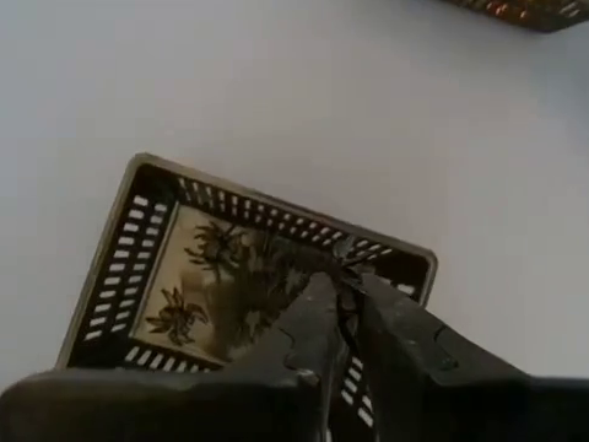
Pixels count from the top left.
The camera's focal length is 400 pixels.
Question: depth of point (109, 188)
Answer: Point (109, 188) is at a depth of 9.2in.

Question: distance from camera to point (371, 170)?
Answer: Seen from the camera, point (371, 170) lies at a depth of 9.9in.

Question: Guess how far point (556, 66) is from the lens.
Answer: Point (556, 66) appears at a camera distance of 10.6in.

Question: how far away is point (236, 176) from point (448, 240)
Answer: The segment joining point (448, 240) and point (236, 176) has a length of 5.5in.

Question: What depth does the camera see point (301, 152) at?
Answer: The picture puts point (301, 152) at a depth of 9.7in.

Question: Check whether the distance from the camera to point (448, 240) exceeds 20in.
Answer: no

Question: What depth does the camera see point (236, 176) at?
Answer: The range from the camera to point (236, 176) is 9.5in.

